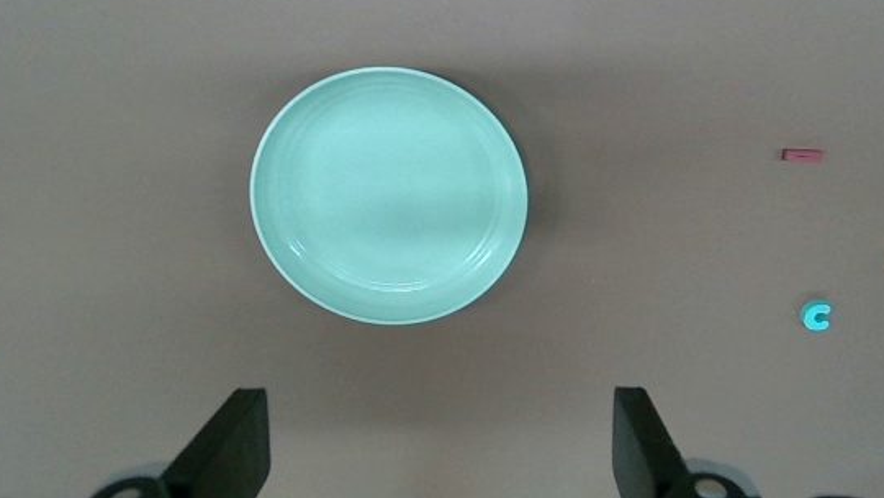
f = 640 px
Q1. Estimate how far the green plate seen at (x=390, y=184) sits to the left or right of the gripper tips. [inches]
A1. left: 2 in

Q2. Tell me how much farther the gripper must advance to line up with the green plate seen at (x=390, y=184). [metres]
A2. 0.31 m

